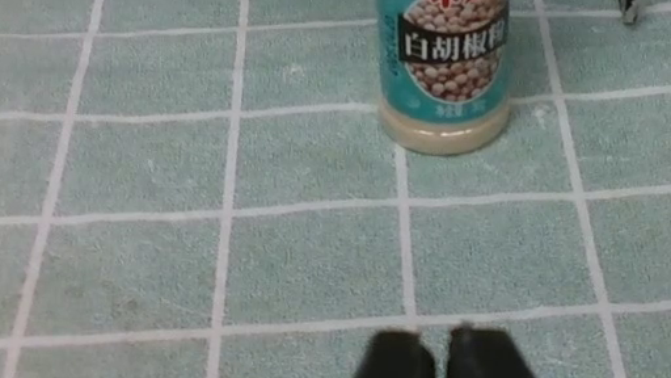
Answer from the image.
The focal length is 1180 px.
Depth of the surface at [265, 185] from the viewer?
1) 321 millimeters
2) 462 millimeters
1
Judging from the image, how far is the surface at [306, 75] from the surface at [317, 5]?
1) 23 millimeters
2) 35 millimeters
2
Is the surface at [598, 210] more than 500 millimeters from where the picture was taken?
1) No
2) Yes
1
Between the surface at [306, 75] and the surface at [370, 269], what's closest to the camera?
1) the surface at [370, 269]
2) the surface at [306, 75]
1
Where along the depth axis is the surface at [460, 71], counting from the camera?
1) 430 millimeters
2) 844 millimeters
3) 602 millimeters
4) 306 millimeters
4
